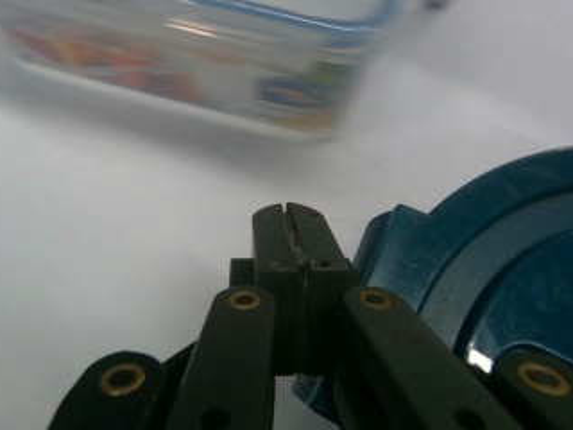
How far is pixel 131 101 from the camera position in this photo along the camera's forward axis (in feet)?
0.611

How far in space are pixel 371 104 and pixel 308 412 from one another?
13.8 centimetres

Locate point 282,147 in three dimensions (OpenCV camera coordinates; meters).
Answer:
(-0.002, -0.031, 0.181)

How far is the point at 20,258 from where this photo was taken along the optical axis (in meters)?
0.154

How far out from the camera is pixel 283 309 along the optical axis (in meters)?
0.079

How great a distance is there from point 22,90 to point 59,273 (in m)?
0.101

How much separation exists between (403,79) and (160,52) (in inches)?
4.66

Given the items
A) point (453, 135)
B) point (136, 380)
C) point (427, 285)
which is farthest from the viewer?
point (453, 135)

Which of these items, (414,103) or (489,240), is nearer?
(489,240)

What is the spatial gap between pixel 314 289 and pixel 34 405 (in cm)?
12.7

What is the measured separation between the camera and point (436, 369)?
56 mm

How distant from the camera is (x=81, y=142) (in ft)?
0.578

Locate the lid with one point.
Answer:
(527,269)

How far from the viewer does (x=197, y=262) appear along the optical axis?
159 millimetres

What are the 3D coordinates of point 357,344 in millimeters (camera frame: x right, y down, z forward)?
(12, 22, 66)

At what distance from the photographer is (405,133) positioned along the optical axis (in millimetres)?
187

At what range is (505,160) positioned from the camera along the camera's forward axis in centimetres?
18.4

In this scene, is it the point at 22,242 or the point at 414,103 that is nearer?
the point at 22,242
